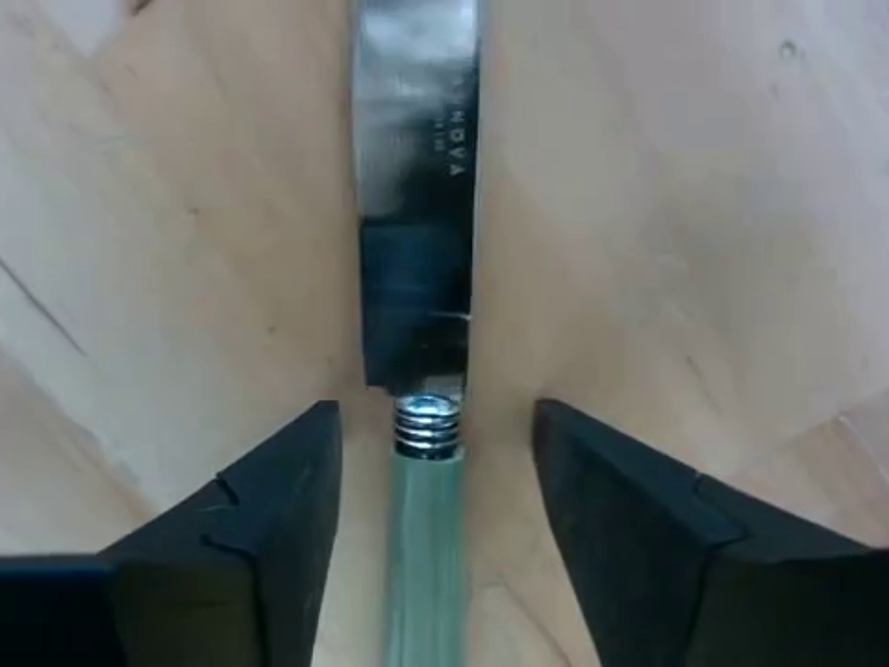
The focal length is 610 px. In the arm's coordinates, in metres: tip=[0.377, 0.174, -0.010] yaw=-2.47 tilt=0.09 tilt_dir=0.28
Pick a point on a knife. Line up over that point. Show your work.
Knife: pixel (417, 243)
Where the gripper would land: (452, 432)
Error right in the image ≈ -0.007 m
Error up in the image ≈ 0.036 m
Image right, in the arm's axes = (cos(yaw), sin(yaw)) = (cos(-2.47), sin(-2.47)) = (-0.783, -0.622)
Image up, in the arm's axes = (-sin(yaw), cos(yaw)) = (0.622, -0.783)
Move = error right × image right + error up × image up = -0.007 × (-0.783, -0.622) + 0.036 × (0.622, -0.783) = (0.028, -0.024) m
Target = tip + move = (0.377, 0.174) + (0.028, -0.024) = (0.405, 0.150) m
Distance to move = √(0.028² + (-0.024)²) = 0.037 m
Lined up before moving (within 0.02 m)? 0.037 ≥ 0.02, so no
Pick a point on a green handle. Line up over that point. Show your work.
Green handle: pixel (426, 558)
Where the gripper would land: (452, 432)
Error right in the image ≈ -0.004 m
Error up in the image ≈ -0.020 m
Image right, in the arm's axes = (cos(yaw), sin(yaw)) = (cos(-2.47), sin(-2.47)) = (-0.783, -0.622)
Image up, in the arm's axes = (-sin(yaw), cos(yaw)) = (0.622, -0.783)
Move = error right × image right + error up × image up = -0.004 × (-0.783, -0.622) + (-0.020) × (0.622, -0.783) = (-0.009, 0.018) m
Target = tip + move = (0.377, 0.174) + (-0.009, 0.018) = (0.368, 0.192) m
Distance to move = √((-0.009)² + 0.018²) = 0.02012 m
Lined up before moving (within 0.02 m)? 0.02012 ≥ 0.02, so no
